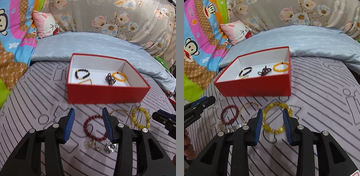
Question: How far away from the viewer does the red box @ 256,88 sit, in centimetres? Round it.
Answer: 20 cm

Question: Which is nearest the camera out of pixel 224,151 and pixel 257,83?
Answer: pixel 224,151

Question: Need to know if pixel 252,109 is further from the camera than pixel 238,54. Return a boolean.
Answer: false

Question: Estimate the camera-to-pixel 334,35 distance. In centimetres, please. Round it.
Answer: 51 cm

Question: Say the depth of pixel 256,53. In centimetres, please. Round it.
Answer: 32 cm

